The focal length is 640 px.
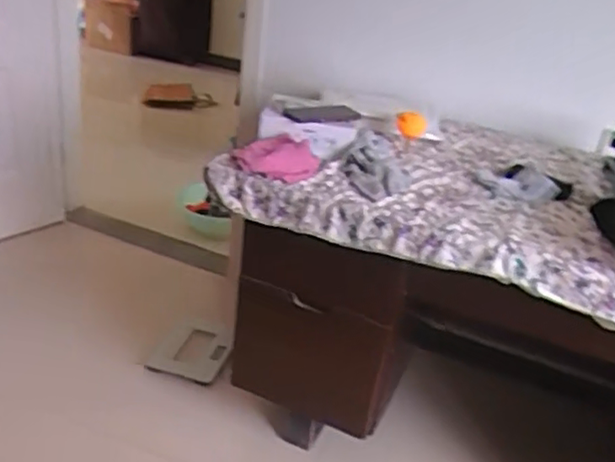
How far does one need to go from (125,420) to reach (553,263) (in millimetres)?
1136

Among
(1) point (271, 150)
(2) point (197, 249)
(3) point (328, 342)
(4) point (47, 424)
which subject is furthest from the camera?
(2) point (197, 249)

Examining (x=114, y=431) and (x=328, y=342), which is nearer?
(x=328, y=342)

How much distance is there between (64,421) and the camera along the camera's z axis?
1.638 metres

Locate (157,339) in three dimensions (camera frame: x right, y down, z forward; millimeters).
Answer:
(-442, 320, 1904)

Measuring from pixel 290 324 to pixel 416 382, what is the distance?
584mm

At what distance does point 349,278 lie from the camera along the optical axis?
1311mm

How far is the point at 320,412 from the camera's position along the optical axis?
5.044 feet

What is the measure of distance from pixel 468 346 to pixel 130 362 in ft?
3.182

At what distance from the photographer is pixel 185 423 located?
66.51 inches

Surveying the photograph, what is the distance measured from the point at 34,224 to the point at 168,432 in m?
1.260

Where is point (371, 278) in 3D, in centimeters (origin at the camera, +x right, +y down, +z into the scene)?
(12.6, 9.5, 127.8)

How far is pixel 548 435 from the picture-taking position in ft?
5.457

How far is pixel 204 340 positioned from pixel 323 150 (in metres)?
0.854

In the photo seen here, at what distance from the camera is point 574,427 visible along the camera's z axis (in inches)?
65.02

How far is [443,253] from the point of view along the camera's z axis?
115.1cm

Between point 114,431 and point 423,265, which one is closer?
point 423,265

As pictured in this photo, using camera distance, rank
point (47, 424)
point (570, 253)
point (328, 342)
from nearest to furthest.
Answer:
point (570, 253), point (328, 342), point (47, 424)

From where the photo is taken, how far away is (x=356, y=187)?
1.253 meters

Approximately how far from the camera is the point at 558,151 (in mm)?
1593

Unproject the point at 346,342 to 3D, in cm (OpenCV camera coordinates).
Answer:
(8.7, 24.7, 142.2)

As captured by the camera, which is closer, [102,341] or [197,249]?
[102,341]

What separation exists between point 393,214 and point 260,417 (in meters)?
0.823
